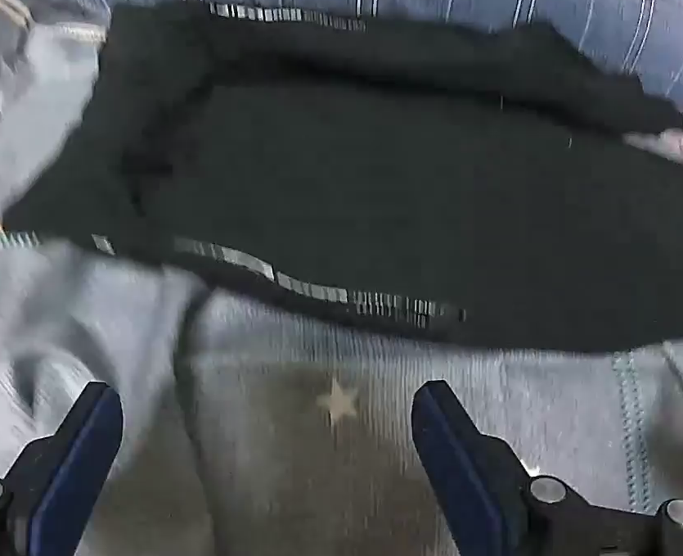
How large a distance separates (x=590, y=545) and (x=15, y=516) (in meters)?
0.092

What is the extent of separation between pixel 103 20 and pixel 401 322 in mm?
328

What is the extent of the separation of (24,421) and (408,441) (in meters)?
0.142

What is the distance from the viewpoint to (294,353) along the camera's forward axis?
192 mm

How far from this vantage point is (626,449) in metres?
0.190

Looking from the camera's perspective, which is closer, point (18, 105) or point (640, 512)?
point (640, 512)

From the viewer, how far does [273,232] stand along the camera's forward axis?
0.205 m

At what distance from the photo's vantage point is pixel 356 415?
18.2 centimetres

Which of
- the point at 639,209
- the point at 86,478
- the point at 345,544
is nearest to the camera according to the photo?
the point at 86,478

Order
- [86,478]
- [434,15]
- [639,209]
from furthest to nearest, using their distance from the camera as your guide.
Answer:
[434,15] → [639,209] → [86,478]

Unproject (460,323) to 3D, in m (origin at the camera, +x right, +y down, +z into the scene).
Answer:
(0.050, 0.019, 0.205)

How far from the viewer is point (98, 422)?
0.308 ft

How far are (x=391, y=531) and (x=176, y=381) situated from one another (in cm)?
9.4

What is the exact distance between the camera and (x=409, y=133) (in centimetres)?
24.0

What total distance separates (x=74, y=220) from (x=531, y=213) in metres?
0.209

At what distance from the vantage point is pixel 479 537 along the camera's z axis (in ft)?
0.257

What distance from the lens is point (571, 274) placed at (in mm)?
222

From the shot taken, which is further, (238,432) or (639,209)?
(639,209)

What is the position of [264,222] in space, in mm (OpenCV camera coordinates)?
(-32, -23, 206)

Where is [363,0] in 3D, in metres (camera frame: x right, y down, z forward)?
(0.023, -0.215, 0.351)

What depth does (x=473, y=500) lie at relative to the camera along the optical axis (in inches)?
3.29

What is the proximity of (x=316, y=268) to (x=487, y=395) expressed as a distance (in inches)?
3.45

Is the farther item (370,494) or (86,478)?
(370,494)
